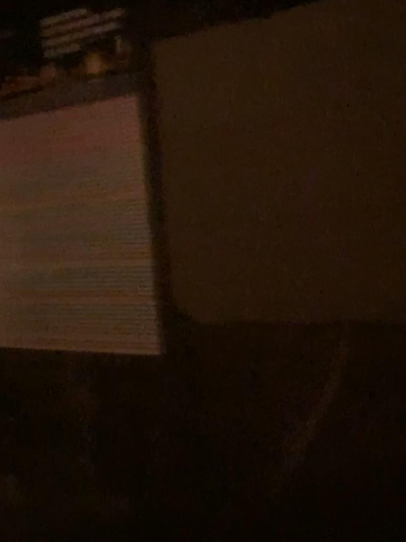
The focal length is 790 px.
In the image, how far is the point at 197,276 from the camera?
260 centimetres

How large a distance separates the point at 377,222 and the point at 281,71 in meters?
0.53

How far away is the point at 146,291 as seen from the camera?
107 inches

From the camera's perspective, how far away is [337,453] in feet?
7.89

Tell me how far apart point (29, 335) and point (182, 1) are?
1385 millimetres

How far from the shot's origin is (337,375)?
93.4 inches

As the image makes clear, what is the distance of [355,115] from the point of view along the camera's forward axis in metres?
2.25

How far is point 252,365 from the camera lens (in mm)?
2523

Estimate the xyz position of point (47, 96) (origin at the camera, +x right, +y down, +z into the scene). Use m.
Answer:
(-0.57, -0.64, 2.84)

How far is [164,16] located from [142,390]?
4.18 feet

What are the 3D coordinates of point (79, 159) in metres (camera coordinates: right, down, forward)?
(-0.44, -0.40, 2.80)

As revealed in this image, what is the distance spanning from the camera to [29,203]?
295cm

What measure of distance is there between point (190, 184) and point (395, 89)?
2.38ft

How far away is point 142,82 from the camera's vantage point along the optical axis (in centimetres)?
262

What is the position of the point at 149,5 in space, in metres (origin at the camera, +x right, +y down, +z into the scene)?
(-0.17, -0.87, 2.56)

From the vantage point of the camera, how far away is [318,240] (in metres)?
2.35

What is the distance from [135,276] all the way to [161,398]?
427mm
